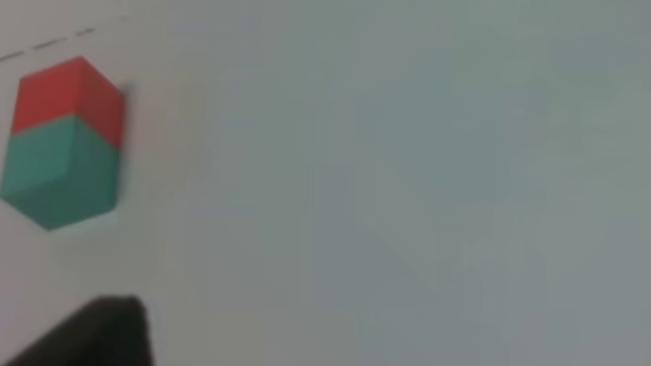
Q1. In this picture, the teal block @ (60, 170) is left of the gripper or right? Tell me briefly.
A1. Left, that's it.

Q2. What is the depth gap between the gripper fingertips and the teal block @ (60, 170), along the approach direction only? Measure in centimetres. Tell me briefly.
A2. Roughly 29.9 cm ahead of the tips.

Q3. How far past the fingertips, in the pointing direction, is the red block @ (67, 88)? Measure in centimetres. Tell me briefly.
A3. About 34.5 cm along the axis.

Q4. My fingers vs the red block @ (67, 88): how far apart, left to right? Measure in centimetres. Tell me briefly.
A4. From here, 20.4 cm left.

